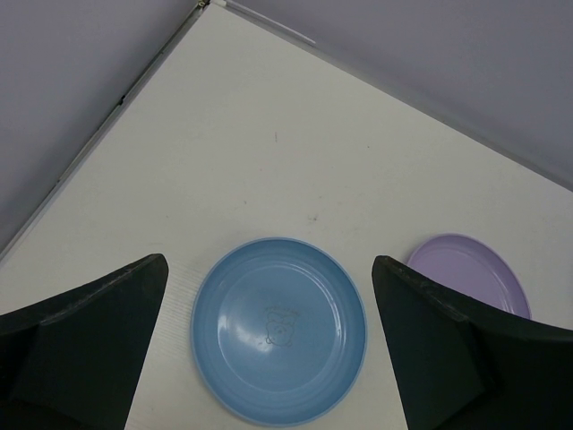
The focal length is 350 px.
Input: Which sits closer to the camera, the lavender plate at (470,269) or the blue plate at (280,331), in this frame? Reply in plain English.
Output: Closer: the blue plate
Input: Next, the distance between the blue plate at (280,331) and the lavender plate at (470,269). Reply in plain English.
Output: Around 29.6 cm.
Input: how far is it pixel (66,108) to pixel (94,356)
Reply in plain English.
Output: The distance is about 41.4 cm.
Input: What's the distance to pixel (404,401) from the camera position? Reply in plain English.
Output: 11.2 cm or so.
